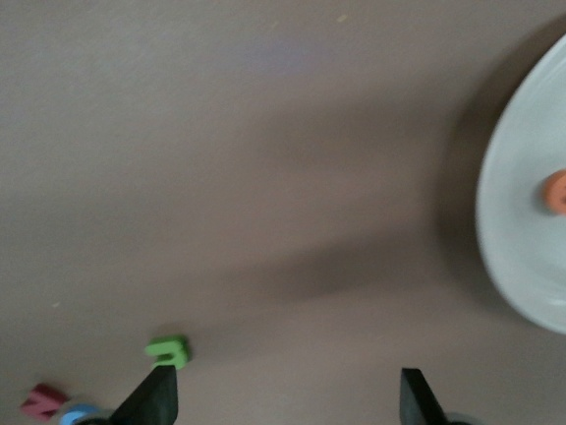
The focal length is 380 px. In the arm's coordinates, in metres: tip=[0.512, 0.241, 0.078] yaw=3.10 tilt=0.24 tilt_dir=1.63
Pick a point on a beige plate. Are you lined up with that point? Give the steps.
Beige plate: pixel (535, 275)
Spot straight below the gripper: (294, 284)
Offset right in the image ≈ 0.149 m
Offset up in the image ≈ 0.007 m
Image right, in the arm's axes = (cos(yaw), sin(yaw)) = (cos(3.10), sin(3.10)) = (-0.999, 0.042)
Image up, in the arm's axes = (-sin(yaw), cos(yaw)) = (-0.042, -0.999)
Move = offset right * image right + offset up * image up = 0.149 * (-0.999, 0.042) + 0.007 * (-0.042, -0.999) = (-0.149, -0.001) m
Target = tip + move = (0.512, 0.241) + (-0.149, -0.001) = (0.363, 0.240) m
Length of the move = sqrt((-0.149)^2 + (-0.001)^2) = 0.149 m
Lined up (within 0.02 m)? 0.149 >= 0.02, so no
